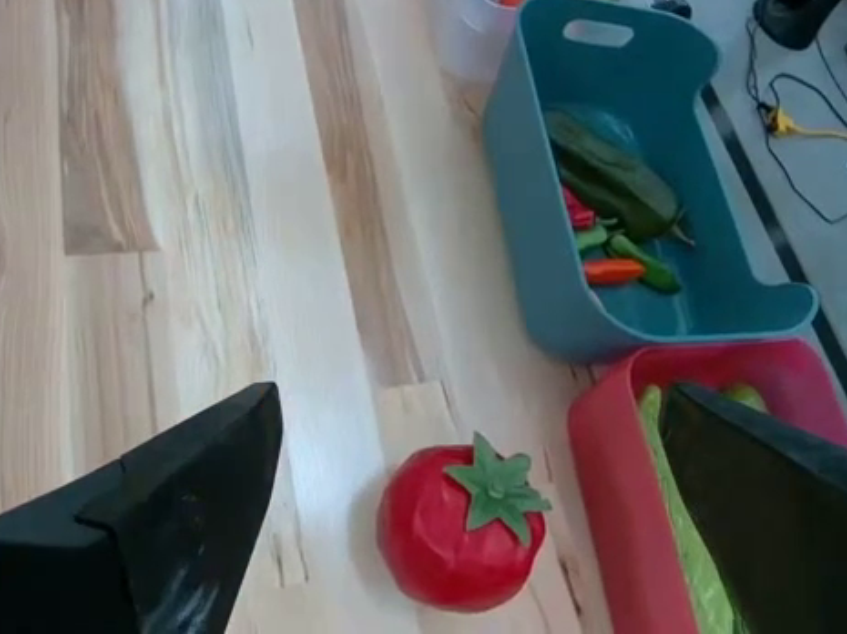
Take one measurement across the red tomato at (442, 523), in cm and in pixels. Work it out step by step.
Physical size ≈ 6.3 cm
Edge pixels: (394, 478), (516, 593)
Size in the image = √((516 - 394)² + (593 - 478)²) = 168 px
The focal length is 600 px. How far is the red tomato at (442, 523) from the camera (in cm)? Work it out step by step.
Distance = focal length × physical size / size in the image = 600 × 6.3 / 168 = 22.5 cm
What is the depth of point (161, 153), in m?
0.305
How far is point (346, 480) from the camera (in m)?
0.273
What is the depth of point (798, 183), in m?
1.766
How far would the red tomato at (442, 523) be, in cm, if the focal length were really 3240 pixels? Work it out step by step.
Distance = focal length × physical size / size in the image = 3240 × 6.3 / 168 = 121.5 cm
